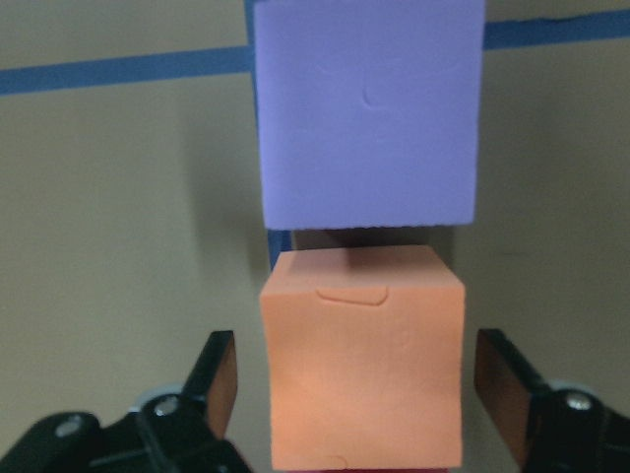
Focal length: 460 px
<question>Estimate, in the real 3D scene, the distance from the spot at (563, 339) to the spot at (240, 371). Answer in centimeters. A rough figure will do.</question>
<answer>14 cm.</answer>
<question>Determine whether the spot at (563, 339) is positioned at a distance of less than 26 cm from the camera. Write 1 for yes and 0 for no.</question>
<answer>1</answer>
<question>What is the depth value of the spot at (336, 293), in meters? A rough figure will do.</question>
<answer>0.14 m.</answer>
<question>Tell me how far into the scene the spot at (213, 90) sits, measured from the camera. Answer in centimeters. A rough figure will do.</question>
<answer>18 cm.</answer>
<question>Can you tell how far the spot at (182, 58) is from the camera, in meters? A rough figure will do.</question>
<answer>0.18 m.</answer>
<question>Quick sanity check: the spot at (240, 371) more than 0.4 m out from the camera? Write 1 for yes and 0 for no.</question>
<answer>0</answer>
